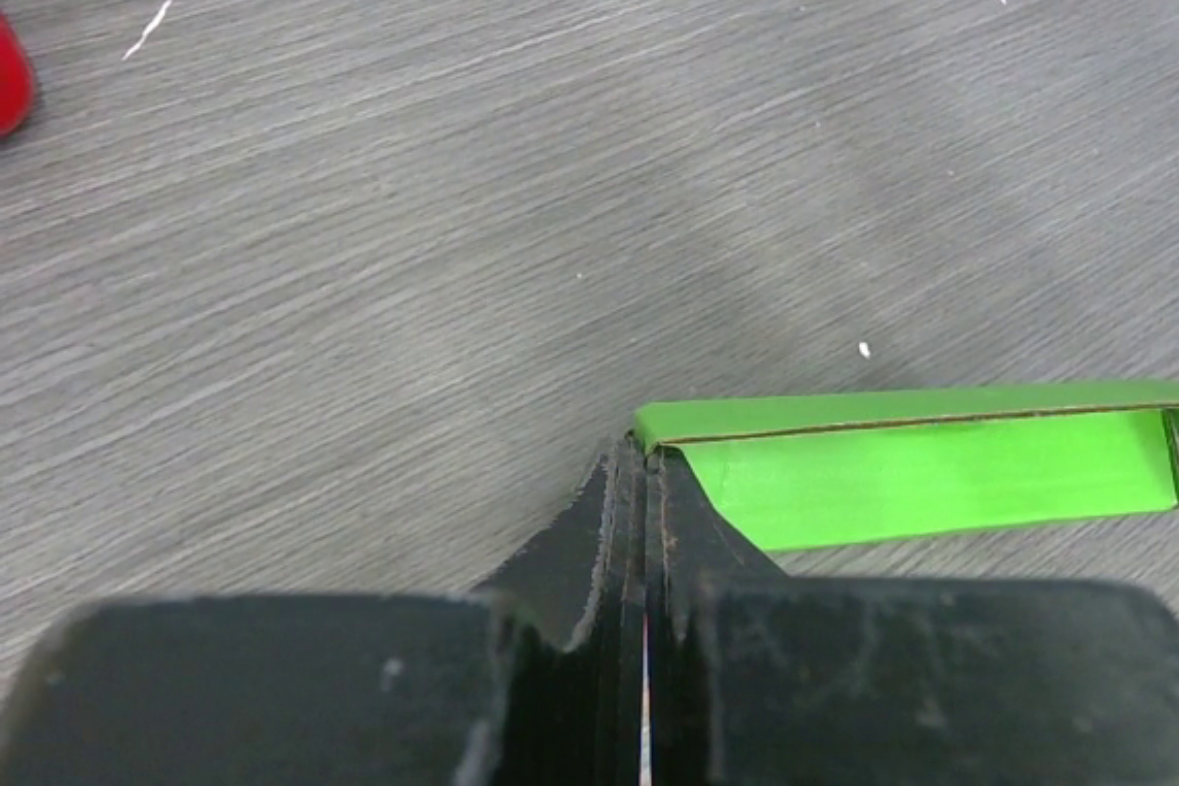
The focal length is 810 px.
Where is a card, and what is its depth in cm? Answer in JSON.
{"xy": [928, 475], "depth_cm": 16.5}
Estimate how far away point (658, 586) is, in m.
0.084
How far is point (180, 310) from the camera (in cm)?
21.6
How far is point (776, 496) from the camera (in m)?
0.156
